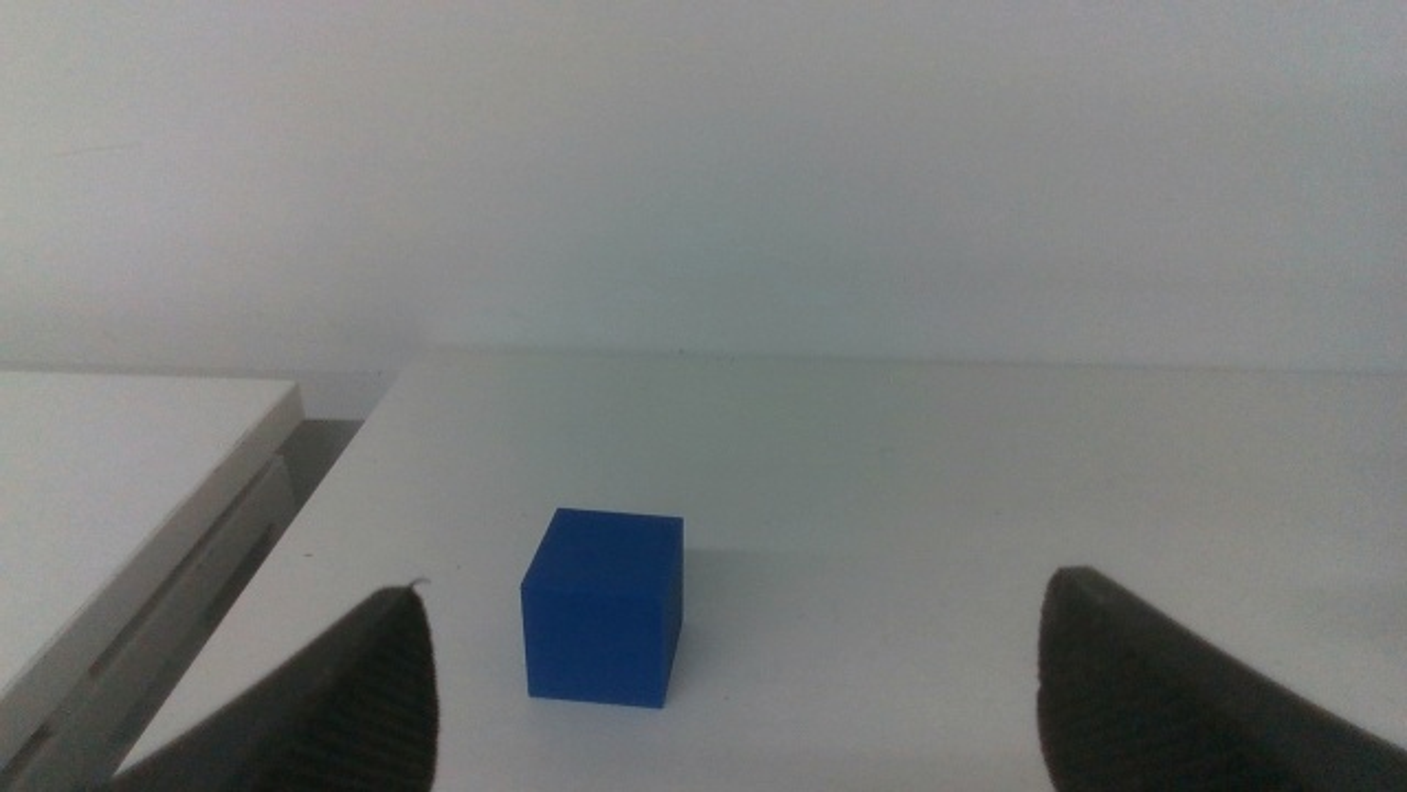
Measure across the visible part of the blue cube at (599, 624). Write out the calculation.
Real span ≈ 6.9 cm
Edges: (593, 701), (609, 512)
Span in pixels = √((609 − 593)² + (701 − 512)²) = 190 px
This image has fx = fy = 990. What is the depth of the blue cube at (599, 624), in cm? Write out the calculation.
Depth = focal length × real span / span in pixels = 990 × 6.9 / 190 = 36.0 cm
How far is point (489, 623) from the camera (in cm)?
40.6
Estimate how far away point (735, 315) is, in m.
0.636
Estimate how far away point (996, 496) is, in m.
0.498
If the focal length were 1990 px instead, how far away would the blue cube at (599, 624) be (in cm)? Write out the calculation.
Depth = focal length × real span / span in pixels = 1990 × 6.9 / 190 = 72.3 cm
